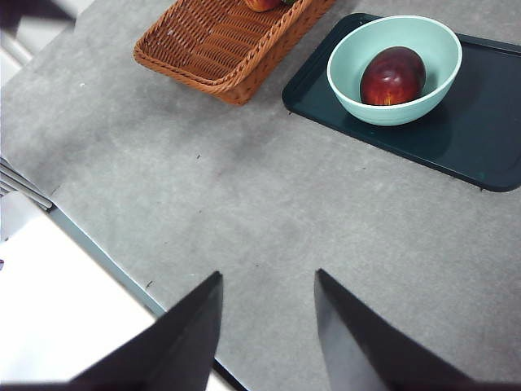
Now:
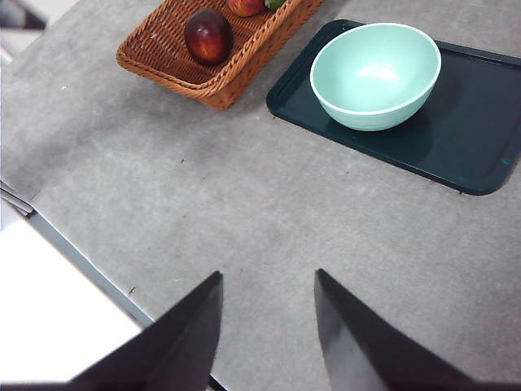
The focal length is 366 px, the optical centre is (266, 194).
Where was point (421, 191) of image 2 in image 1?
[440, 187]
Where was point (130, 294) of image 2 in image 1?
[147, 288]
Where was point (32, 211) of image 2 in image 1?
[52, 206]
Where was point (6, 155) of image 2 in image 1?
[26, 151]
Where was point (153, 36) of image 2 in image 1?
[169, 32]
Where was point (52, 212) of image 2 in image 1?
[71, 207]
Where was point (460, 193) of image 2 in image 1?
[481, 189]
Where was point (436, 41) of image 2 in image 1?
[457, 34]
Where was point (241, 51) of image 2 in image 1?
[257, 46]
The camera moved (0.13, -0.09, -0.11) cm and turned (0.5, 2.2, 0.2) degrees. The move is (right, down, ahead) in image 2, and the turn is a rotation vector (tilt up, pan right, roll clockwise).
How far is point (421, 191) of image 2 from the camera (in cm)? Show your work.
Match in image 1: (440, 187)
Lens distortion: small
With the camera's turn undone = (440, 187) rotated by (-0.5, -2.2, -0.2) degrees = (423, 190)
Shift in x = 423 − 421 = 2 px, too small to triangulate
Depth ≈ 34.1 cm
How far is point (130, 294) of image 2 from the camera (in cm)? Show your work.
Match in image 1: (147, 288)
Lens distortion: small
With the camera's turn undone = (147, 288) rotated by (-0.5, -2.2, -0.2) degrees = (131, 293)
Shift in x = 131 − 130 = 1 px, too small to triangulate
Depth ≈ 37.3 cm
